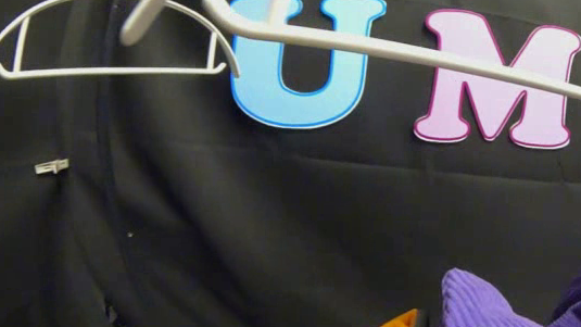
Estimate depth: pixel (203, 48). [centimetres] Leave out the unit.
69.5
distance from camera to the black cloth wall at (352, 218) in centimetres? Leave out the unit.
67.1
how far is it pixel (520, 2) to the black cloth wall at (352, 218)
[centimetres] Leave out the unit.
61.2
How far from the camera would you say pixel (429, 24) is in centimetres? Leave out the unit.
55.4
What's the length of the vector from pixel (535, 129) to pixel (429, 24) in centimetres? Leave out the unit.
30.8
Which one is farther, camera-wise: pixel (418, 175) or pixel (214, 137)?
pixel (214, 137)
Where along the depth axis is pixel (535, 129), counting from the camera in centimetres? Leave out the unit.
51.9
